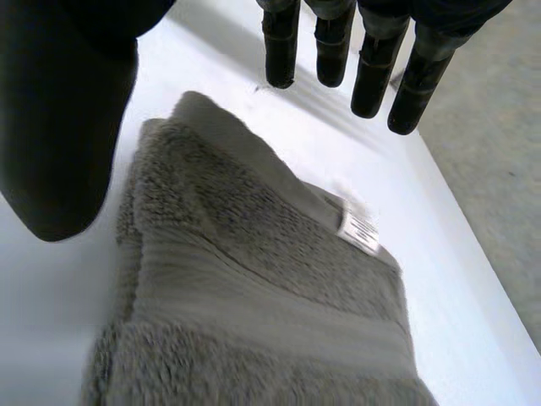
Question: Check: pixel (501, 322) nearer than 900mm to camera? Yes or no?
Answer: yes

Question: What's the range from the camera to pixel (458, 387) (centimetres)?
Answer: 29cm

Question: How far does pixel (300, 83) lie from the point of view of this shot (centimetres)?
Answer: 41cm

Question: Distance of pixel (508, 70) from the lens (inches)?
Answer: 25in

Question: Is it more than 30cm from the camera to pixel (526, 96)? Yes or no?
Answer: yes

